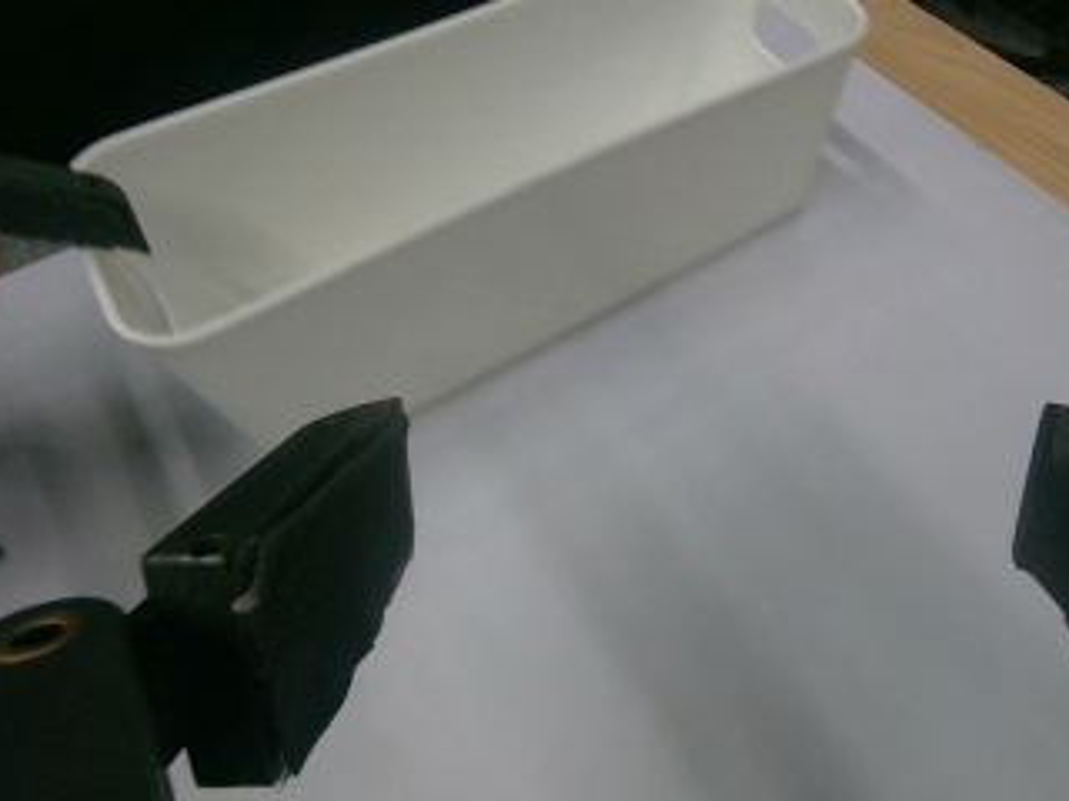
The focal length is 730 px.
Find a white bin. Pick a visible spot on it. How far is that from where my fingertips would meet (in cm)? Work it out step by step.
Where the fingertips would meet: at (697, 442), depth ≈ 11.2 cm
White bin: at (579, 168), depth ≈ 23.7 cm
Ahead = object depth - fingertip depth = 23.7 - 11.2 = 12.5 cm
Right of the fingertips ≈ -2.9 cm
Down from the fingertips ≈ -8.2 cm
Distance = sqrt(ahead^2 + right^2 + down^2) = sqrt(12.5^2 + (-2.9)^2 + (-8.2)^2) = 15.2 cm
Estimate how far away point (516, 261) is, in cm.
25.3
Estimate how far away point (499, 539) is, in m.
0.27
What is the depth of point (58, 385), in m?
0.31
